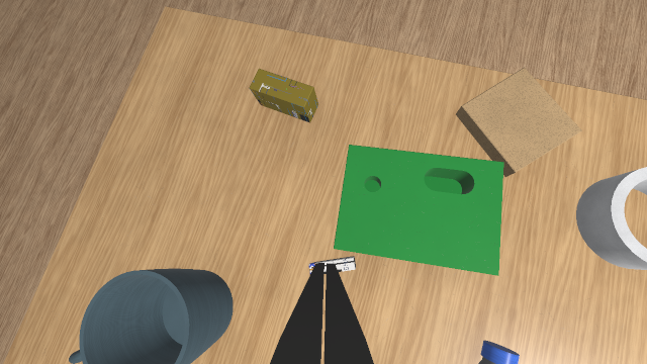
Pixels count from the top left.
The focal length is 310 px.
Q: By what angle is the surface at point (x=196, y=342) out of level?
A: About 88 degrees
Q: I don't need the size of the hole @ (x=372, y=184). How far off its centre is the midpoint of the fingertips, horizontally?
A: About 8 cm
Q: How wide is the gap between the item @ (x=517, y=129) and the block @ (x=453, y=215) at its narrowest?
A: About 3 cm
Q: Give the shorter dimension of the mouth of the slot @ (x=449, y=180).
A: About 2 cm
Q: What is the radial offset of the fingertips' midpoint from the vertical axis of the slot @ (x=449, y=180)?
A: About 12 cm
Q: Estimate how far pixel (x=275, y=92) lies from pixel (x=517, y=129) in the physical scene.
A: About 27 cm
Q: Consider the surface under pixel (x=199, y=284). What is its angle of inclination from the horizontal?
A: About 87 degrees
